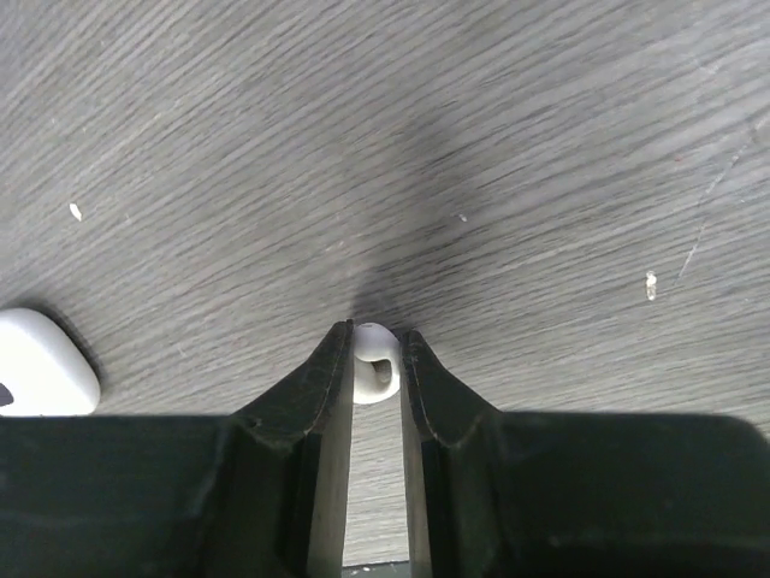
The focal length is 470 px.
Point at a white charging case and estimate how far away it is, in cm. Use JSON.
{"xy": [46, 376], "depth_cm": 17.8}
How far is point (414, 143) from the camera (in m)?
0.125
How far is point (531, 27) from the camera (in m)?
0.107
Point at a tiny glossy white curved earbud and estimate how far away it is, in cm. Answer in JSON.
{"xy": [375, 346], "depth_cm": 14.7}
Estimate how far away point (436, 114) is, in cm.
12.1
